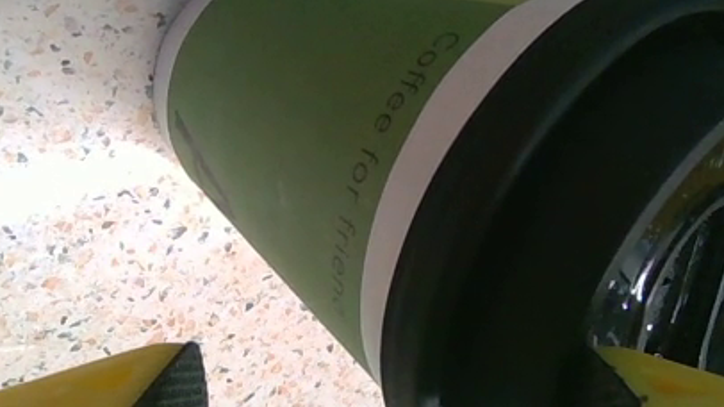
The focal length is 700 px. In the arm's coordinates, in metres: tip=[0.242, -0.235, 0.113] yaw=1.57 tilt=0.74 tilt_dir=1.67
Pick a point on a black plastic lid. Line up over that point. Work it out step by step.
Black plastic lid: at (571, 232)
Going straight down, the gripper lands at: (383, 379)
Gap right in the image: about 0.017 m
Gap up in the image: about 0.023 m
Image right, in the arm's axes = (cos(yaw), sin(yaw)) = (cos(1.57), sin(1.57)) = (0.001, 1.000)
Image up, in the arm's axes = (-sin(yaw), cos(yaw)) = (-1.000, 0.001)
Move = gap right * image right + gap up * image up = 0.017 * (0.001, 1.000) + 0.023 * (-1.000, 0.001) = (-0.023, 0.017) m
Goal = tip + move = (0.242, -0.235) + (-0.023, 0.017) = (0.219, -0.218) m
Distance to move = sqrt((-0.023)^2 + 0.017^2) = 0.029 m
Lined up before moving (within 0.02 m)? 0.029 >= 0.02, so no
